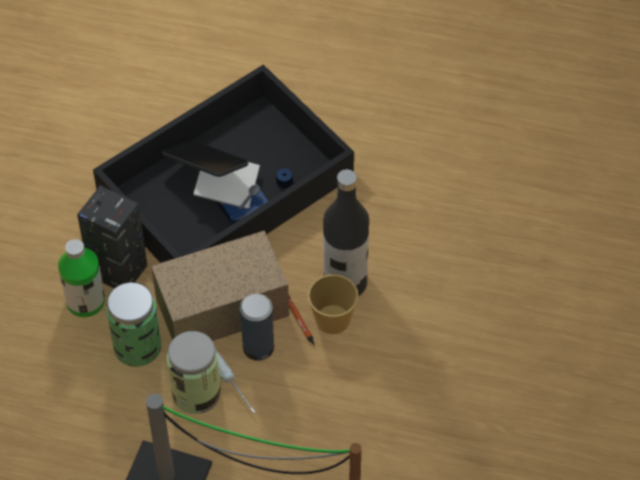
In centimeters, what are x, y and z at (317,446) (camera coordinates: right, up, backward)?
(-0.4, -33.5, -289.7)

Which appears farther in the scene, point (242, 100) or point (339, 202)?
point (242, 100)

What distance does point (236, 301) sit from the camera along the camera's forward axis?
9.645ft

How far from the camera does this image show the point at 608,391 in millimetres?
2953

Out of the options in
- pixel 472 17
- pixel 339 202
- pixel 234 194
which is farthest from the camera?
pixel 472 17

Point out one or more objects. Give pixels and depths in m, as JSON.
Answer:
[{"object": "phone", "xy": [205, 158], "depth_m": 3.128}, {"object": "jar", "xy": [194, 372], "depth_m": 2.821}]

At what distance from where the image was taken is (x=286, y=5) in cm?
344.1

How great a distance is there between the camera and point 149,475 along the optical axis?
2851 mm

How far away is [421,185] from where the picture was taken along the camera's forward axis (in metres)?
3.195

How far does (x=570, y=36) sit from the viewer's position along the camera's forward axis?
339.4 cm

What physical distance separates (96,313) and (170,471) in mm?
357

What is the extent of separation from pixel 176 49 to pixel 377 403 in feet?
2.789

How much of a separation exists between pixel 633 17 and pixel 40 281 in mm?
1239

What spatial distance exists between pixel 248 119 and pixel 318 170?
0.743ft

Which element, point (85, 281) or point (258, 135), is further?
point (258, 135)

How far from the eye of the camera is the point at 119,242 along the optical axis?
9.656ft

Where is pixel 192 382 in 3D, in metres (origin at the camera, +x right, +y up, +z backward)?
(-0.203, -0.227, -2.839)

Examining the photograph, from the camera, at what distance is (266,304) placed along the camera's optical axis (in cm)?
289.3
